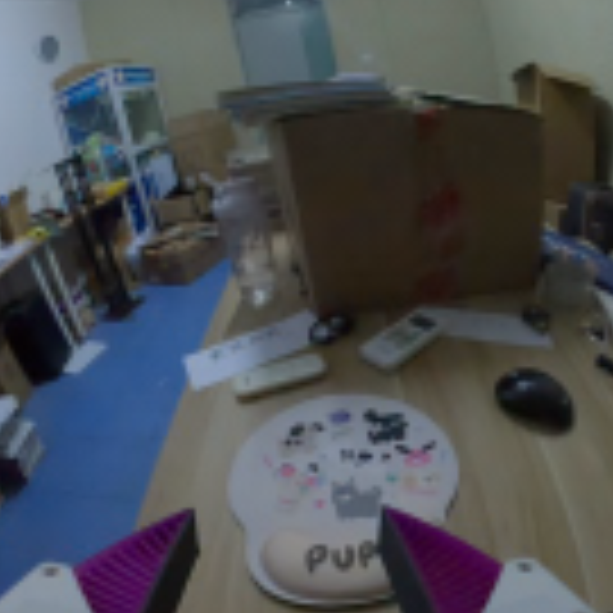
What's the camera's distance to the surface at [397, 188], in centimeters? 53.2
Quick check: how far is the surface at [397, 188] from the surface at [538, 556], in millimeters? 475
